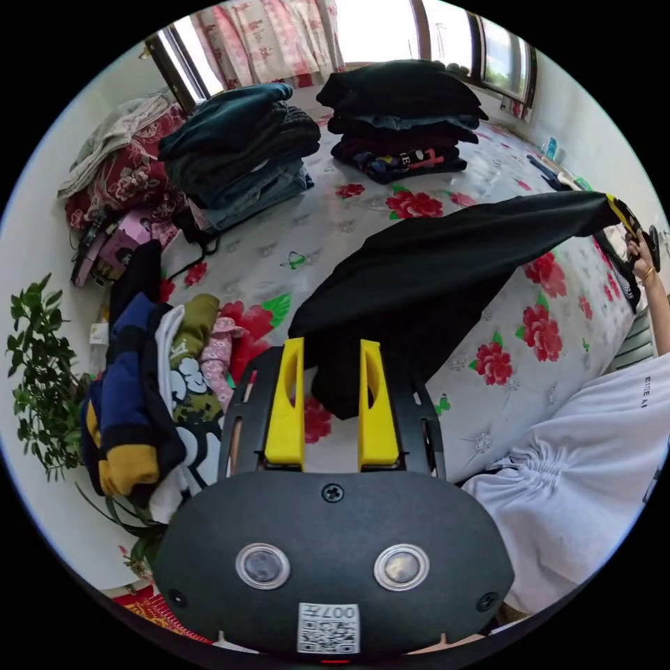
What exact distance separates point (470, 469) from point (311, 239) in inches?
22.31

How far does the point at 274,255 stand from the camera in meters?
0.426

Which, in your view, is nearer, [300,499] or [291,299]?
[300,499]

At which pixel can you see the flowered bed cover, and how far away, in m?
[336, 229], 0.427 m

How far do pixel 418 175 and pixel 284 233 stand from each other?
1.554ft

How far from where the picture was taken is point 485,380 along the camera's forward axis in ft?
0.937

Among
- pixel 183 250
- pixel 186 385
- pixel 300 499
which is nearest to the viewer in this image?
pixel 300 499

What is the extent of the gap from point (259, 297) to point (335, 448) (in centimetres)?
32.7

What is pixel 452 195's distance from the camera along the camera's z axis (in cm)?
43.1

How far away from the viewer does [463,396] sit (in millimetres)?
284

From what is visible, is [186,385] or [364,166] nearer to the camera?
[186,385]

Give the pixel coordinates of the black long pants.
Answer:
(432, 272)

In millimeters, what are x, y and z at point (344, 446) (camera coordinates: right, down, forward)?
(10, 170, 287)

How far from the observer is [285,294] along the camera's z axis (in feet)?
1.271

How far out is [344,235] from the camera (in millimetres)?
418

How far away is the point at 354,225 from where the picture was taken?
0.425m

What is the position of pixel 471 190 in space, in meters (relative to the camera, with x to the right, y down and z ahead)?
(0.432, -0.485, 0.434)

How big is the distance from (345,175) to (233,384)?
0.680 metres

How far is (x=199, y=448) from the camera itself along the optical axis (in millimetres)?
189
